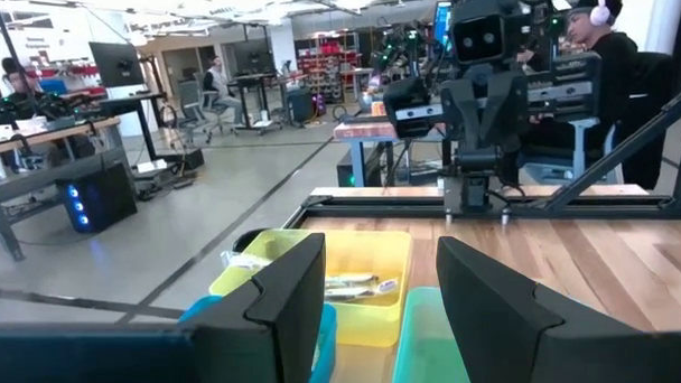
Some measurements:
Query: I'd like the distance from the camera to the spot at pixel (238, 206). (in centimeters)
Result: around 333.1 centimeters
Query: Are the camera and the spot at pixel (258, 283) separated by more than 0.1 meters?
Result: no
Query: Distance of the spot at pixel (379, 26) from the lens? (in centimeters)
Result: around 506.6 centimeters
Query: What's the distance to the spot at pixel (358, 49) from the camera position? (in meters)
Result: around 5.205 meters
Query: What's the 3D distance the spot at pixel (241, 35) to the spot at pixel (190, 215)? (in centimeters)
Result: around 328.2 centimeters
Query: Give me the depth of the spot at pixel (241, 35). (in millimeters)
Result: around 5362 millimeters
